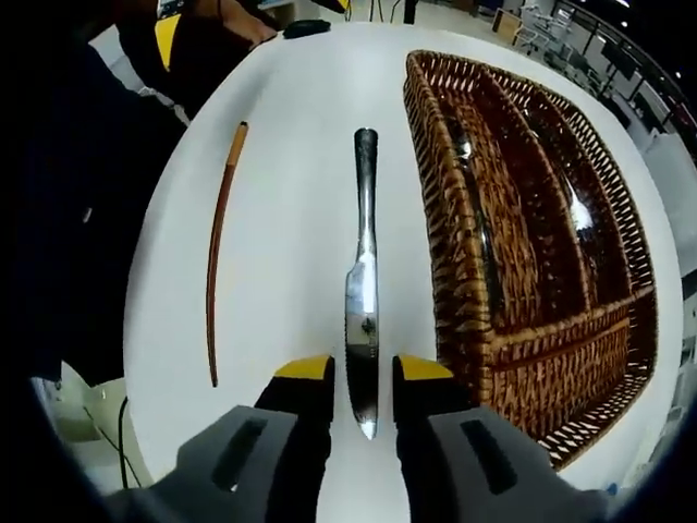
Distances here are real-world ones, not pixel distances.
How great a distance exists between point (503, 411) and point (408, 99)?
264 millimetres

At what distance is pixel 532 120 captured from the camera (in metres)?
0.185

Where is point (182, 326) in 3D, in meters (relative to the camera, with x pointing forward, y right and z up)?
(0.127, -0.134, -0.054)

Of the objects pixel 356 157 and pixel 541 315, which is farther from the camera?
pixel 356 157

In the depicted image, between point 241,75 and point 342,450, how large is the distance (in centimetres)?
46.1

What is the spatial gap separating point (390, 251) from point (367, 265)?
0.020 meters

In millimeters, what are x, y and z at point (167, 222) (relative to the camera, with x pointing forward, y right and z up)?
(155, -180, 29)

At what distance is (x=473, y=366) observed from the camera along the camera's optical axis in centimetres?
8.2

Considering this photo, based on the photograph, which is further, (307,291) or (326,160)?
(326,160)

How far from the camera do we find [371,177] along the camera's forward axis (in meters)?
0.161

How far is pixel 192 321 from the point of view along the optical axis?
128 mm

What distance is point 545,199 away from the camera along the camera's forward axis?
0.121 m

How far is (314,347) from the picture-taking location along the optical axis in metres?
0.127

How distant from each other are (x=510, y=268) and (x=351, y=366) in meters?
0.122

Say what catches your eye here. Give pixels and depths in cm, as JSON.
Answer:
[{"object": "knife", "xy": [364, 286], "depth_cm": 13.1}, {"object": "wicker tray", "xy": [463, 274], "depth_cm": 9.8}, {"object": "white table", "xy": [294, 132], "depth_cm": 18.3}, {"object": "thin wooden stick", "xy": [218, 233], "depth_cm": 15.0}]

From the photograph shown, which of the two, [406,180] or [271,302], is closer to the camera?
[271,302]

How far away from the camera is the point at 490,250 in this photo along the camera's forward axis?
14.0cm

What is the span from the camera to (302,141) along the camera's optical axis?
17.8 centimetres
